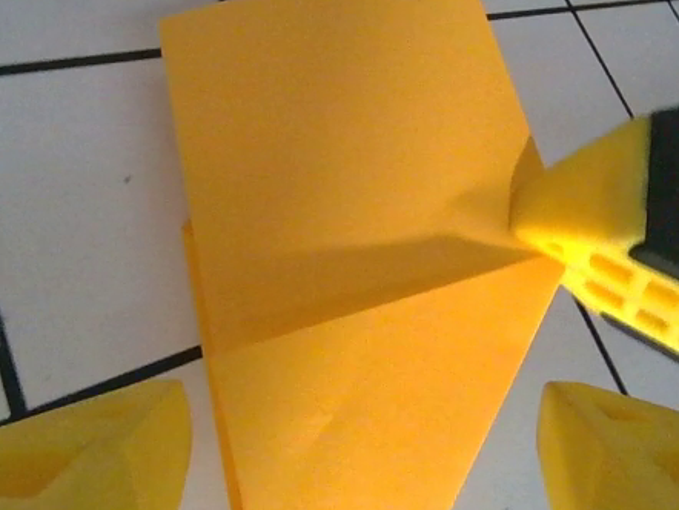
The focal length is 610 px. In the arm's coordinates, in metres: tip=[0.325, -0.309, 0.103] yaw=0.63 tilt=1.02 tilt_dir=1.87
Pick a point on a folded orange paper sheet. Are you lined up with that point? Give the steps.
Folded orange paper sheet: pixel (341, 171)
Spot straight below the gripper: (243, 440)
Gap right in the image ≈ 0.015 m
Gap up in the image ≈ 0.067 m
Image right, in the arm's axes = (cos(yaw), sin(yaw)) = (cos(0.63), sin(0.63)) = (0.808, 0.589)
Image up, in the arm's axes = (-sin(yaw), cos(yaw)) = (-0.589, 0.808)
Move = gap right × image right + gap up × image up = 0.015 × (0.808, 0.589) + 0.067 × (-0.589, 0.808) = (-0.027, 0.063) m
New position = tip + move = (0.325, -0.309) + (-0.027, 0.063) = (0.298, -0.246) m
Length of the move = √((-0.027)² + 0.063²) = 0.069 m
Lined up (within 0.02 m)? 0.069 ≥ 0.02, so no
